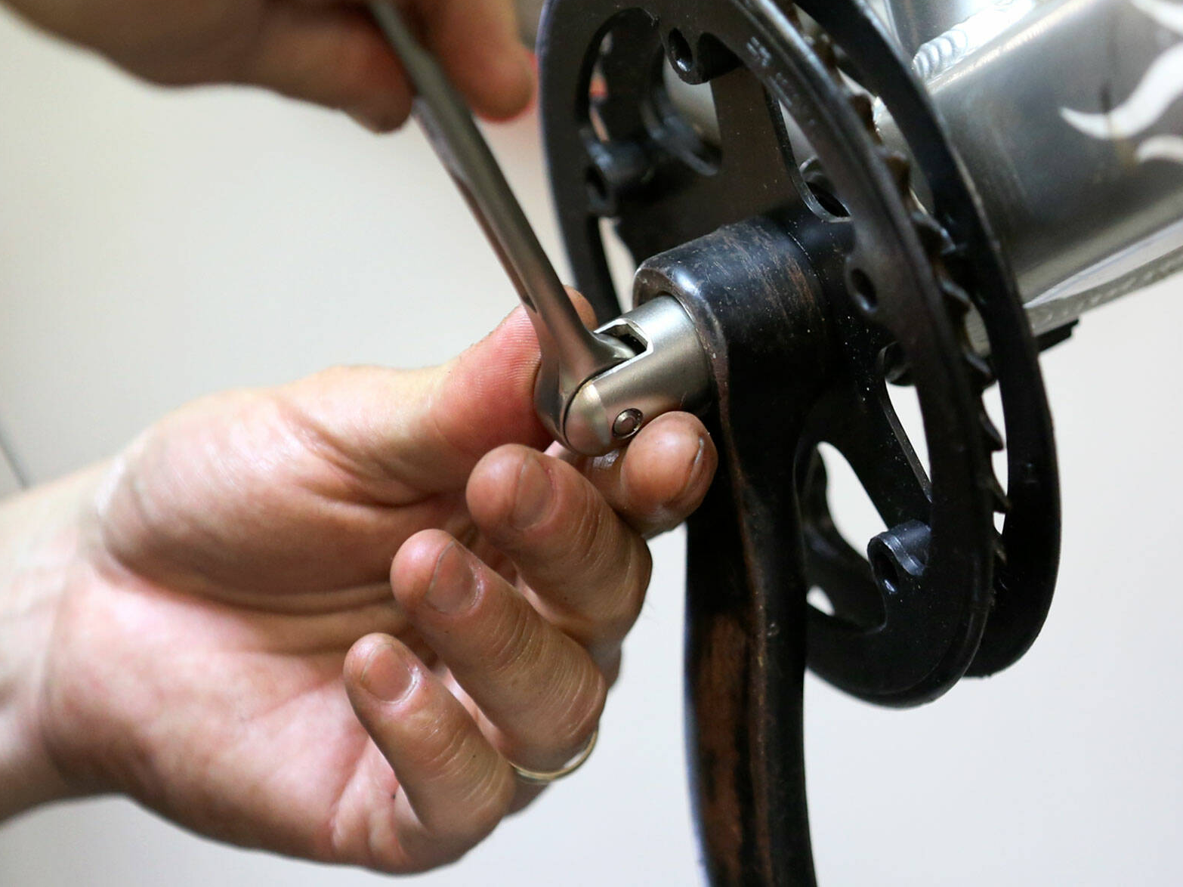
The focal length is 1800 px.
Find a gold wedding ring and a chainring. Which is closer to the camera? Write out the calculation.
Gold wedding ring: pixel (560, 771), depth ≈ 43.1 cm
Chainring: pixel (855, 247), depth ≈ 32.8 cm
Depths: 32.8 < 43.1
Closer: chainring
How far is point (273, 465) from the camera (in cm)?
46.4
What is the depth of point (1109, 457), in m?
0.55
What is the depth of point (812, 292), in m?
0.34
